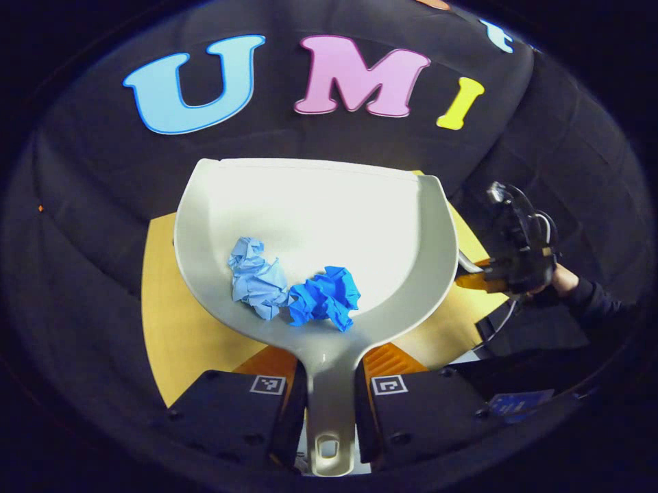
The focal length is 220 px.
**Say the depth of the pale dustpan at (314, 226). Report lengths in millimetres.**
175 mm.

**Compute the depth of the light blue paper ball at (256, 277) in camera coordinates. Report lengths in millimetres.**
148 mm.

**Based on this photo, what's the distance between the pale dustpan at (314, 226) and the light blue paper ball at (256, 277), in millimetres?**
65 mm.

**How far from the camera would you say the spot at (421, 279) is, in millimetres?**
159 mm.

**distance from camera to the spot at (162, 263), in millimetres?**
400 mm.

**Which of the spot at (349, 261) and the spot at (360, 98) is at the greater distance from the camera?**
The spot at (360, 98).

